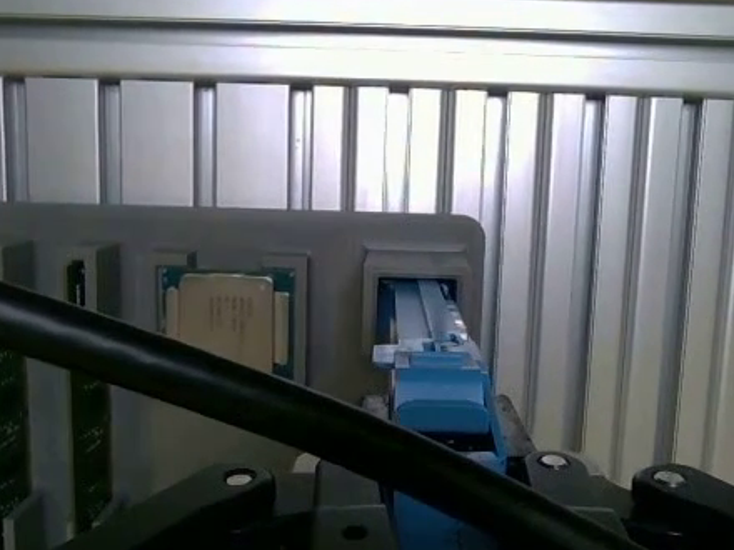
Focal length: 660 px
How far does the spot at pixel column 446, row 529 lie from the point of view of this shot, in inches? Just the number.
4.4
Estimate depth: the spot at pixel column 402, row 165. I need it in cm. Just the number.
26.9
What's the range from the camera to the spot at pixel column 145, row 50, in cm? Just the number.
26.5
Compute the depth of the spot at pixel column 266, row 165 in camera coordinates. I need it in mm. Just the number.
270
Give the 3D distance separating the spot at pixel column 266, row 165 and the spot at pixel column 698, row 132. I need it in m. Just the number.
0.180
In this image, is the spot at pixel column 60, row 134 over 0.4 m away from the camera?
No
